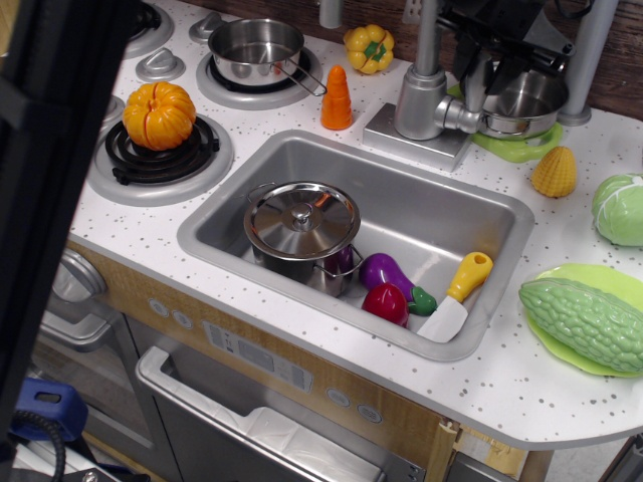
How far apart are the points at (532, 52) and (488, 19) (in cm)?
4.9
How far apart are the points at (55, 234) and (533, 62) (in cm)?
40.0
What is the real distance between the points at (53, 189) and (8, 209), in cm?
1.3
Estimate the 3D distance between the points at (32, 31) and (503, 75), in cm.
39.9
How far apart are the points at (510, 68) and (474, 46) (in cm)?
3.3
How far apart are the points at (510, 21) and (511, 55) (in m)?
0.035
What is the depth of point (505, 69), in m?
0.474
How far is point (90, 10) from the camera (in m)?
0.152
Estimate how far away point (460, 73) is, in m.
0.504
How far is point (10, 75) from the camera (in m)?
0.160
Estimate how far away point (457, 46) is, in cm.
47.9
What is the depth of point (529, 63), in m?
0.470
